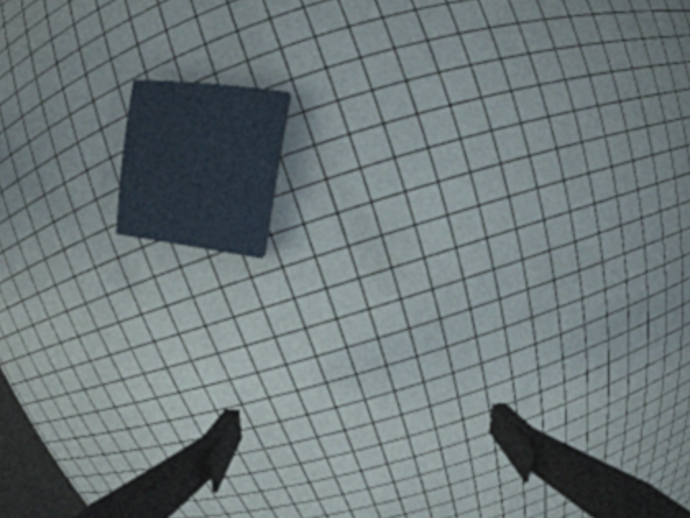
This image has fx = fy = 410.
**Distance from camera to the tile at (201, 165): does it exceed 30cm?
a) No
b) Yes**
a) No

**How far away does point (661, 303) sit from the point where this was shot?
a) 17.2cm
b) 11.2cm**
a) 17.2cm

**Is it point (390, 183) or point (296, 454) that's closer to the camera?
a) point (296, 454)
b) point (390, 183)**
b) point (390, 183)

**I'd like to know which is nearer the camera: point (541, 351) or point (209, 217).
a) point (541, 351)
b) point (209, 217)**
b) point (209, 217)

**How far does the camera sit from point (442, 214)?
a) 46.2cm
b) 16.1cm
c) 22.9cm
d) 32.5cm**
b) 16.1cm

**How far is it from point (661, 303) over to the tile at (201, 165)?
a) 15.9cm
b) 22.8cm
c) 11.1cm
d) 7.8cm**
b) 22.8cm

